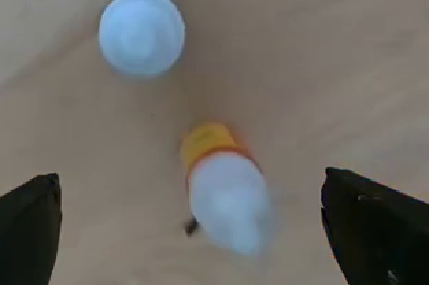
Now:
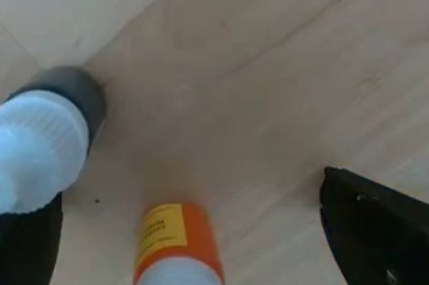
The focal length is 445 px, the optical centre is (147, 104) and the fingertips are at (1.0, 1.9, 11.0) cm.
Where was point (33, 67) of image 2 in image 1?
out of view
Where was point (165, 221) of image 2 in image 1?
[213, 133]
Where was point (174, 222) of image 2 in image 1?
[221, 134]
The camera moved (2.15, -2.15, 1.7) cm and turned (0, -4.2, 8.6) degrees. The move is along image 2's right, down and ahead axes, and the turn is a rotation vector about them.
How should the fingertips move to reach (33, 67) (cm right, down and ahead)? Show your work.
Same point in image 1: out of view, so can't triangulate
Estimated depth ≈ 9.6 cm
Right of the camera = (x - centre x) × depth / focal length = (33 - 147) × 9.6 / 445 = -2.5 cm
Down from the camera = (y - centre y) × depth / focal length = (67 - 104) × 9.6 / 445 = -0.8 cm
Offset = (right, down, depth) - fingertips = (-2.5, -0.8, 9.6) - (1.0, 1.9, 11.0) = (-3.5, -2.7, -1.4) cm
If I closed now, would that point be between the fingertips? no
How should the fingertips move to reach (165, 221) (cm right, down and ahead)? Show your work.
Same point in image 1: (213, 133)
Lens distortion: small
With the camera's turn undone = (213, 133) rotated by (0, 4.2, -8.6) degrees = (250, 121)
Disparity in y = 121 - 221 = -100 px
Pixels from centre = 121 - 104 = 17 px
Depth = (focal length × move down - pixels from centre × move ahead) / disparity = (445 × (-2.15) - 17 × 1.7) / (-100) = (-956.75 - 28.9) / (-100) = -985.65 / (-100) = 9.9 cm
Right of the camera = (x - centre x) × depth / focal length = (165 - 147) × 9.9 / 445 = 0.4 cm
Down from the camera = (y - centre y) × depth / focal length = (221 - 104) × 9.9 / 445 = 2.6 cm
Offset = (right, down, depth) - fingertips = (0.4, 2.6, 9.9) - (1.0, 1.9, 11.0) = (-0.6, 0.7, -1.1) cm
If I closed now, would that point be between the fingertips? yes
